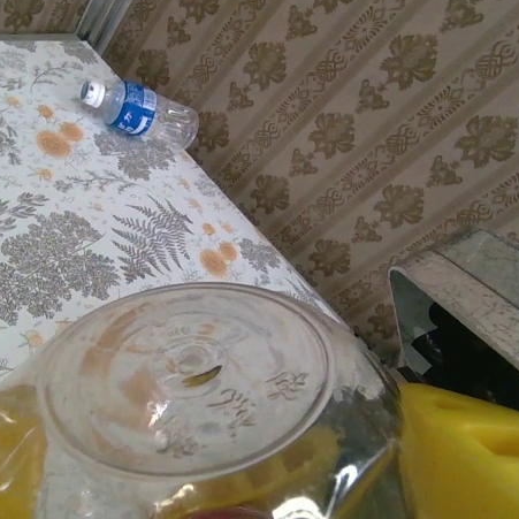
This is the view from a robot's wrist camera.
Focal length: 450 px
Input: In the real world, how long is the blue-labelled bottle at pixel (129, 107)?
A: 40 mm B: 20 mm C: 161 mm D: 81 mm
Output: C
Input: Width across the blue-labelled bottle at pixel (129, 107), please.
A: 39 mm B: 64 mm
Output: B
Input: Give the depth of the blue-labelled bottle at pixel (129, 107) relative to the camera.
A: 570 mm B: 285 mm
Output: A
